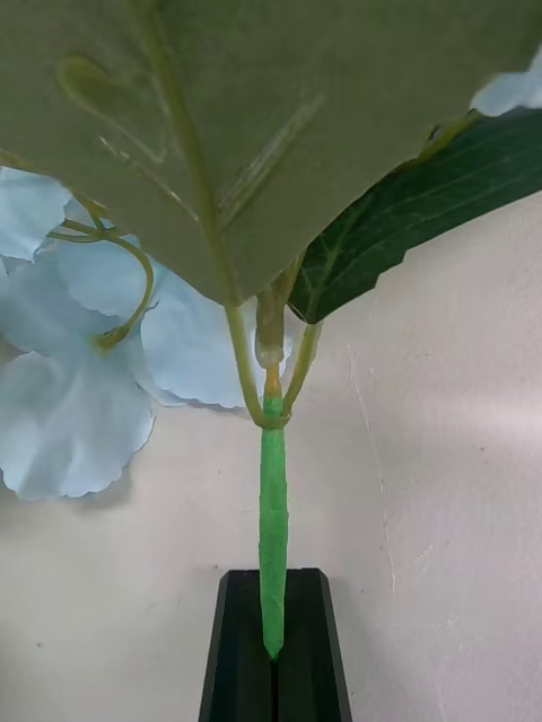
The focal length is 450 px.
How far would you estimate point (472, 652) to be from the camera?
0.10 meters

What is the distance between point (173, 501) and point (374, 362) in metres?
0.06

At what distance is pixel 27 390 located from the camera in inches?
4.54

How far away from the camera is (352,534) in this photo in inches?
4.11

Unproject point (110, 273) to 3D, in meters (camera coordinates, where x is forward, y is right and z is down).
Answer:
(0.117, -0.041, -0.023)

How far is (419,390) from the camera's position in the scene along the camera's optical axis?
0.11 metres

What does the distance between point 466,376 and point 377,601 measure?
57 mm

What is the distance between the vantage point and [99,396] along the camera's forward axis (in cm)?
11.5

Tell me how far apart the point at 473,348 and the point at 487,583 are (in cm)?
5.4

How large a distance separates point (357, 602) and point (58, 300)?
4.19 inches

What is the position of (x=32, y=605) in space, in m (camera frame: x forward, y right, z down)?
(0.113, -0.060, 0.063)

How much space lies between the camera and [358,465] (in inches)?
4.18

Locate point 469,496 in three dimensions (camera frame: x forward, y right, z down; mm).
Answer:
(102, 47, 31)

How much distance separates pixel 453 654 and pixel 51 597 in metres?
0.10

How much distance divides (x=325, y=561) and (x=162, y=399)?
0.185 ft

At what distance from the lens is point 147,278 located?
0.374ft

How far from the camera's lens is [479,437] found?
103 millimetres

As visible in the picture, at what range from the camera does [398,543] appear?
10.3cm
